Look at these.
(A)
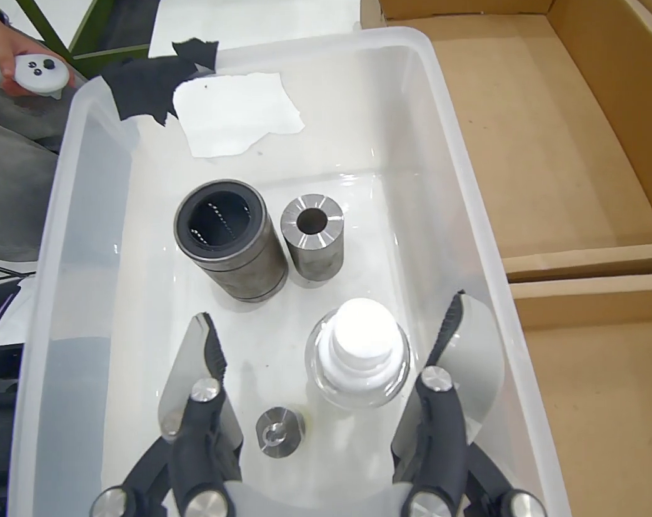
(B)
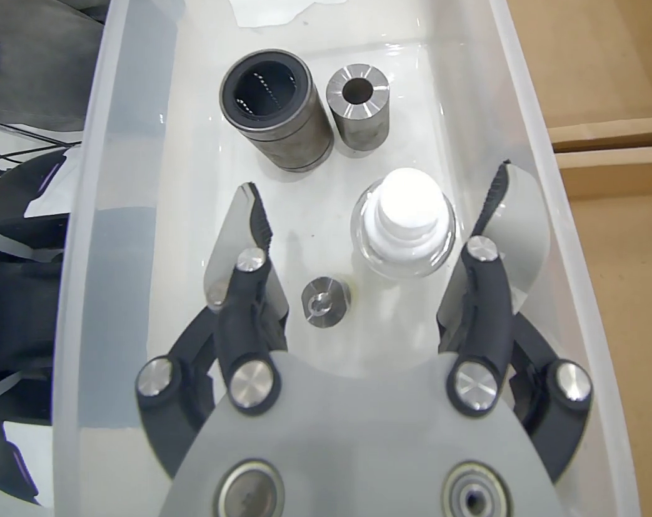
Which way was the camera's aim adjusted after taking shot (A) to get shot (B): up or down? Down
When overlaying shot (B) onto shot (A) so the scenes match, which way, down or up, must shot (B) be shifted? Down
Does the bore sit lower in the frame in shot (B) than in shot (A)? No
